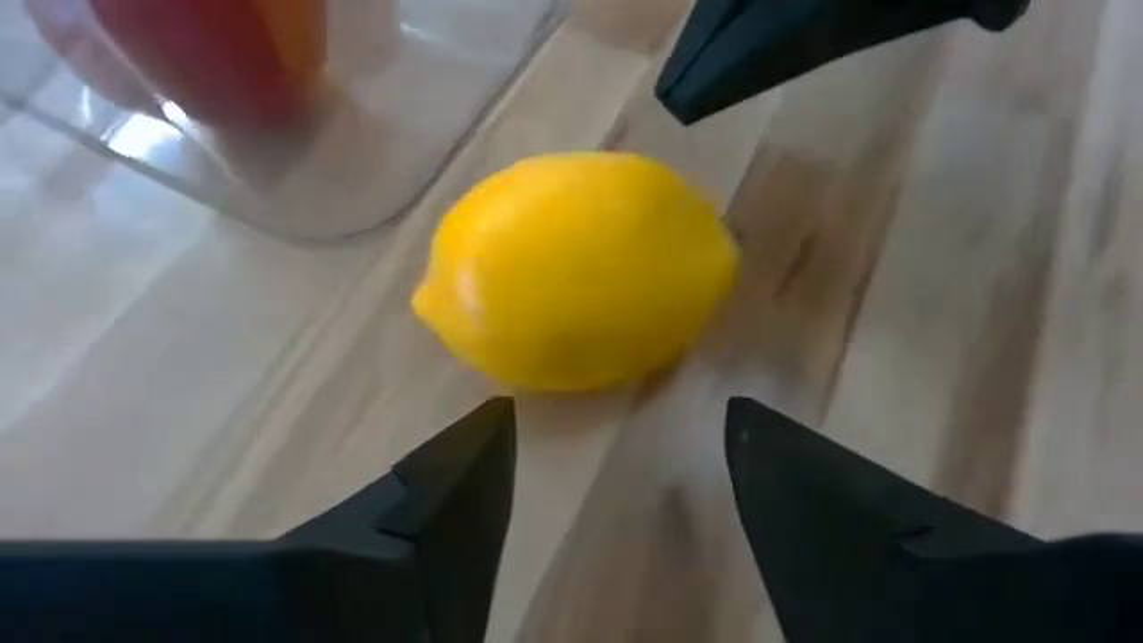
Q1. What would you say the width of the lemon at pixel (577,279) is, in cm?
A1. 5.9 cm

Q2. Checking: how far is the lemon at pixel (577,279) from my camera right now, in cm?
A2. 11.4 cm

